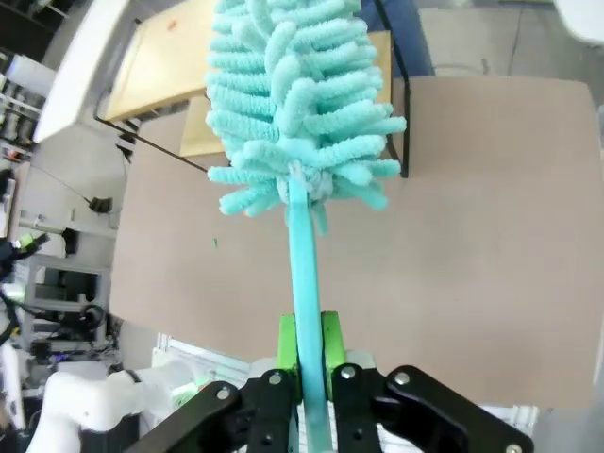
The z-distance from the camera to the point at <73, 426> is 54.9 cm.
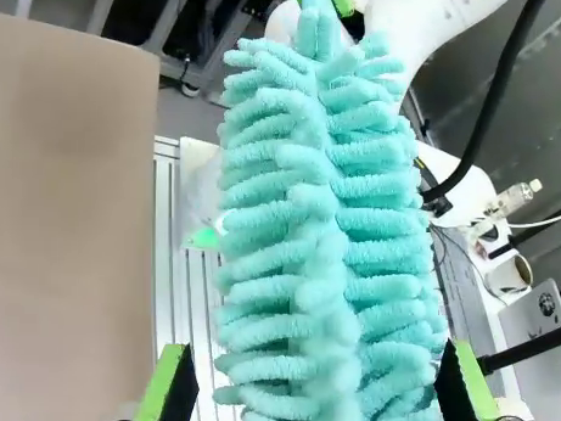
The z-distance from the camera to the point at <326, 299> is 11.7 cm.
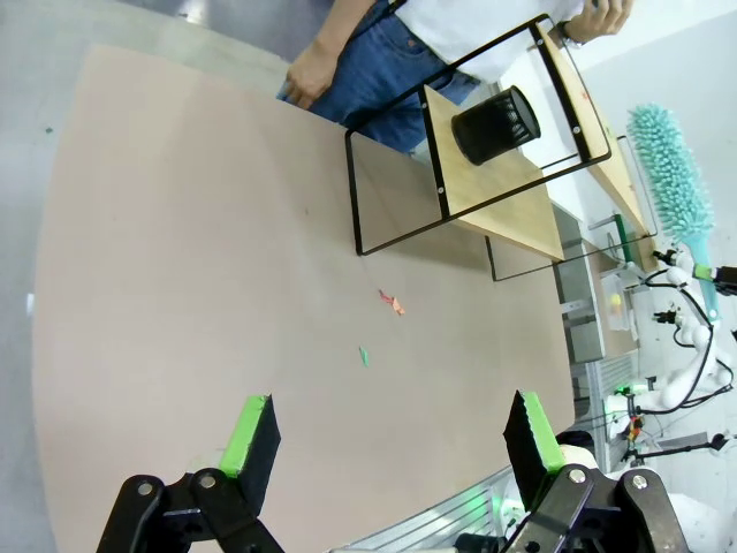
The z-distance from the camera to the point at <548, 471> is 9.3 cm.
